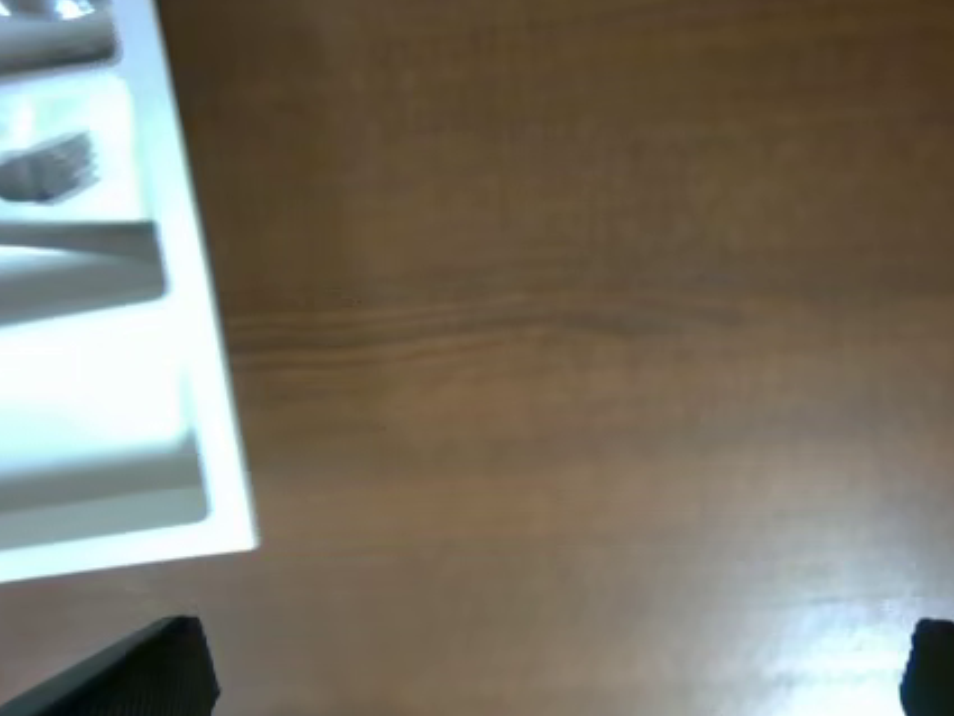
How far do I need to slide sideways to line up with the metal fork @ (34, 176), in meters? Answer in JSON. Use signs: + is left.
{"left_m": 0.259}
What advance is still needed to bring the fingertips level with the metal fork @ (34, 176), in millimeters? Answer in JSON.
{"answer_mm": 298}
